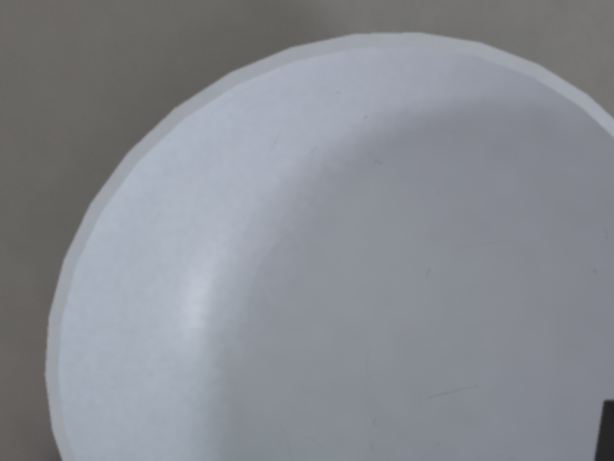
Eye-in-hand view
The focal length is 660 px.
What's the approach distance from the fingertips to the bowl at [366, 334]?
129 mm
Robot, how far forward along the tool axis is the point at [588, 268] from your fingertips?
107 mm
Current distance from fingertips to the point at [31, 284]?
152 mm
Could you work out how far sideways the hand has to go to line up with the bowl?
right 29 mm
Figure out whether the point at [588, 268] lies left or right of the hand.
right
